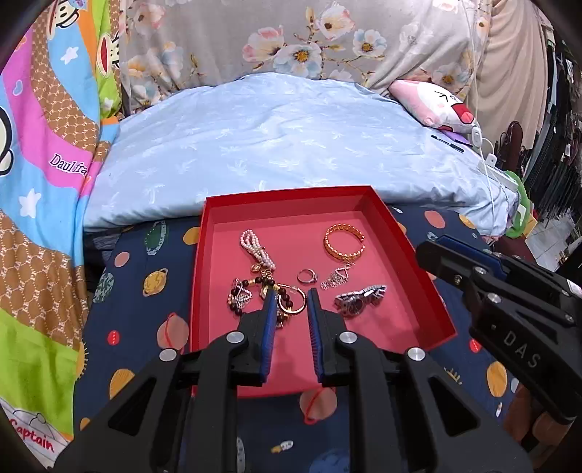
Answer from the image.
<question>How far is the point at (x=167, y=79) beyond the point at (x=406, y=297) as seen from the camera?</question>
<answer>around 0.463 m</answer>
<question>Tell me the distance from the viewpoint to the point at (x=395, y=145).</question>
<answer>around 0.493 m</answer>
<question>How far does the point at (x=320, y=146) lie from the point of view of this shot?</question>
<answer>around 0.435 m</answer>
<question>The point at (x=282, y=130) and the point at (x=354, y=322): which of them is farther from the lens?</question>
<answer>the point at (x=282, y=130)</answer>
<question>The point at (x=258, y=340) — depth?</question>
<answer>around 0.080 m</answer>
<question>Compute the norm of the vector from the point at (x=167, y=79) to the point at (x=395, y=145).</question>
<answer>around 0.976 m</answer>
